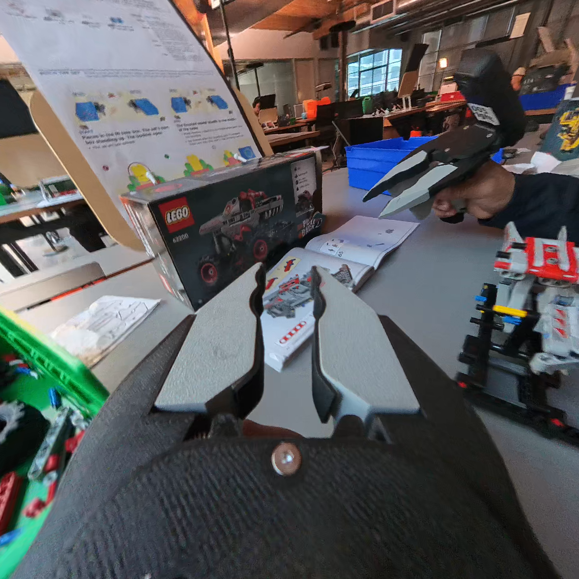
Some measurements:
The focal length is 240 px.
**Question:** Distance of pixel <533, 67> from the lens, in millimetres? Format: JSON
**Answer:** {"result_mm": 1892}

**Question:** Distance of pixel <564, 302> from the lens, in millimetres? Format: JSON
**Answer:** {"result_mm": 168}

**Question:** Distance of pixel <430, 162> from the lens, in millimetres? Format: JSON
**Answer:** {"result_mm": 345}

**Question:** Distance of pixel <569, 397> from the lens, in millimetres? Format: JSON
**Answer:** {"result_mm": 177}

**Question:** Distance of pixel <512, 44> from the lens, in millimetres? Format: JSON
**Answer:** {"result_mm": 4830}

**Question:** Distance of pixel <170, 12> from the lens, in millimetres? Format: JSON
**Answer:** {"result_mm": 442}

